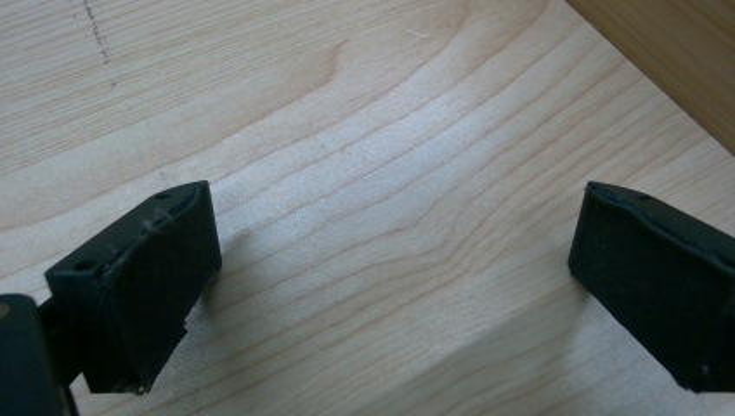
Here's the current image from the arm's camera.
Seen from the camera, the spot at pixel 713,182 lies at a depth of 4.1 inches.
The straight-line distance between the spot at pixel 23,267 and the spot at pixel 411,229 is 3.9 inches.
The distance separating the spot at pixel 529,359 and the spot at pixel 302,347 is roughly 2.1 inches.
